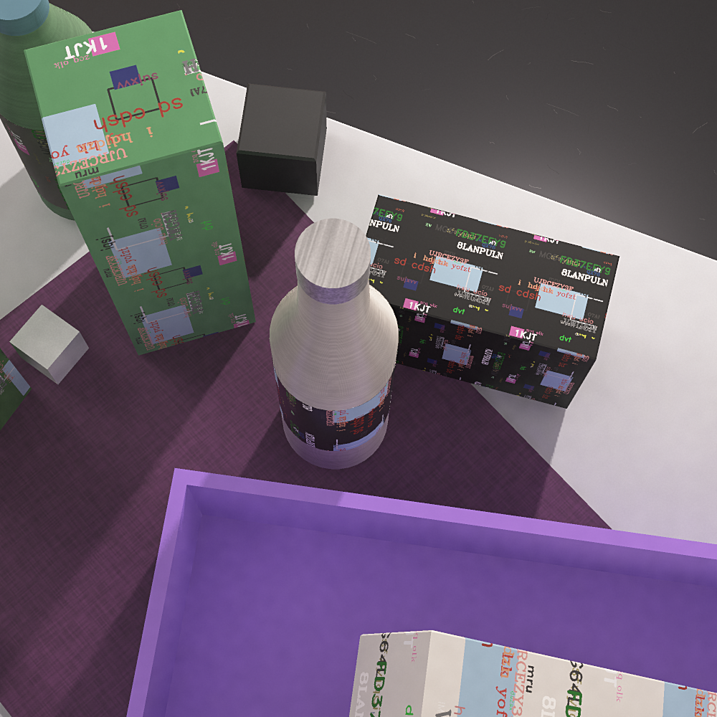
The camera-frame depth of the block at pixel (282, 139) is 71.1 cm.
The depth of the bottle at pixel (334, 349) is 53.9 cm.
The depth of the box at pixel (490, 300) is 63.6 cm.
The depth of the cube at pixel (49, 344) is 68.8 cm.
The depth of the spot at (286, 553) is 67.7 cm.
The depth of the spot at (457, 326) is 63.6 cm.
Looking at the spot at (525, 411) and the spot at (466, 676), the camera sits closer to the spot at (466, 676).
